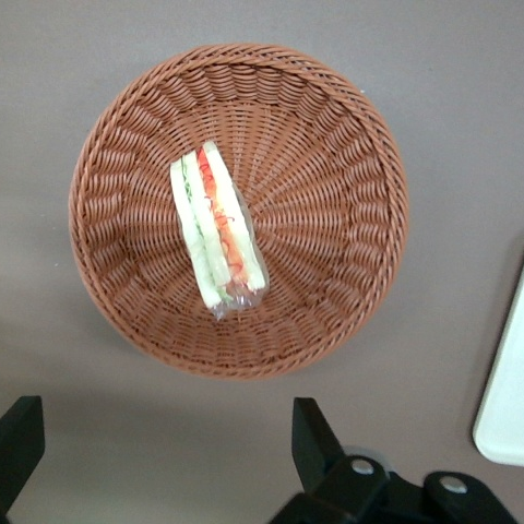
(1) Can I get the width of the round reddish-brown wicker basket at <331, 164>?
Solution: roughly 0.289 m
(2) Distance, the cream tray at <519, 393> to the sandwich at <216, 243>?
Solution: roughly 0.382 m
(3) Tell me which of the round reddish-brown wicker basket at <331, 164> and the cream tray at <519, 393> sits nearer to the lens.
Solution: the round reddish-brown wicker basket
